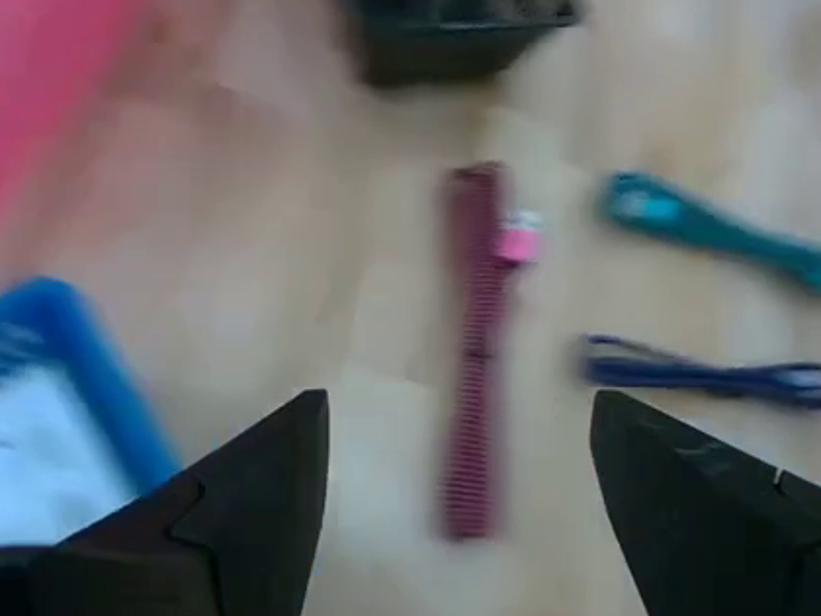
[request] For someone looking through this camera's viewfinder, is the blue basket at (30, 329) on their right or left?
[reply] Left.
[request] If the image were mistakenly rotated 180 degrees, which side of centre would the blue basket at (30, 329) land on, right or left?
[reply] Right.
